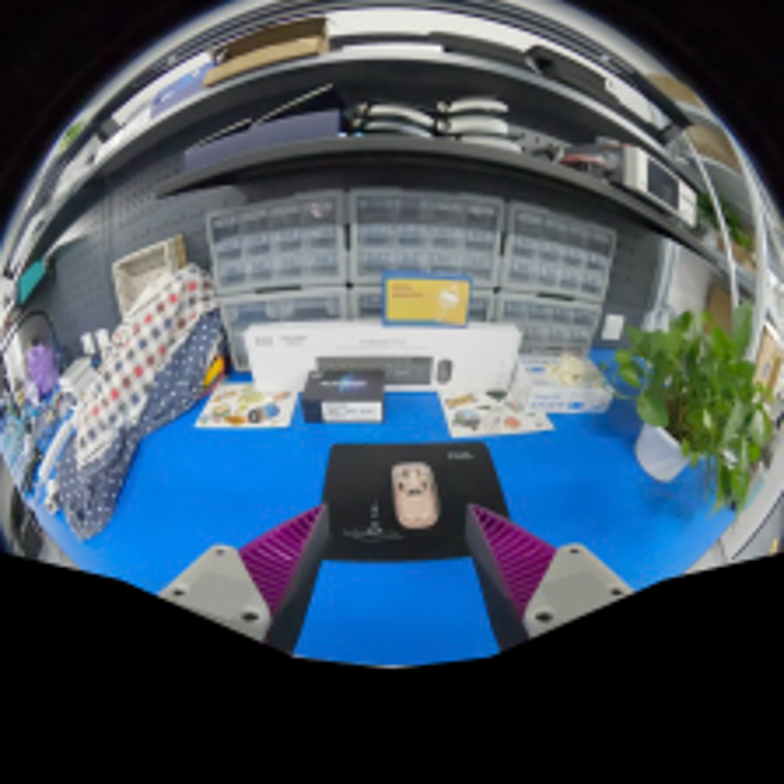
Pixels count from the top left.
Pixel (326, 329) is 142 millimeters above the table.
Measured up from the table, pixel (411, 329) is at 141 millimeters.
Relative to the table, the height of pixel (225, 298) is 199 millimeters.
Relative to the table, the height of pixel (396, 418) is 0 millimeters.
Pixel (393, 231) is 311 millimeters above the table.
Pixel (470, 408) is 0 millimeters above the table.
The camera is 367 millimeters above the table.
